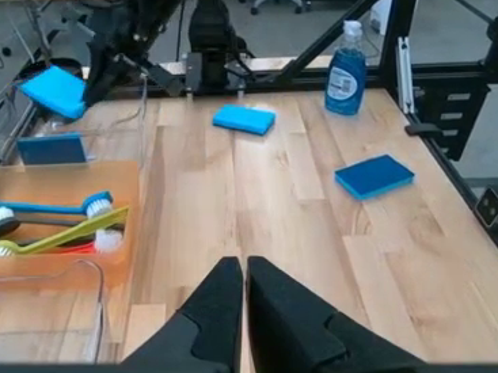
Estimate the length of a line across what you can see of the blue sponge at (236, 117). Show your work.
Real size ≈ 11.0 cm
Opposite edges: (215, 114), (271, 124)
Apparent size = sqrt((271 - 215)^2 + (124 - 114)^2) = 57 px
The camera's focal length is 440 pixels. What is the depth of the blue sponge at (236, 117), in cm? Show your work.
Distance from the camera = focal length * real size / apparent size = 440 * 11.0 / 57 = 84.9 cm
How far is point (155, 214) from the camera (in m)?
0.650
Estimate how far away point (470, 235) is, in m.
0.588
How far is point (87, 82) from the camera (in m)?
0.571
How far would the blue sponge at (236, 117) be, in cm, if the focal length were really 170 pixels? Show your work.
Distance from the camera = focal length * real size / apparent size = 170 * 11.0 / 57 = 32.8 cm
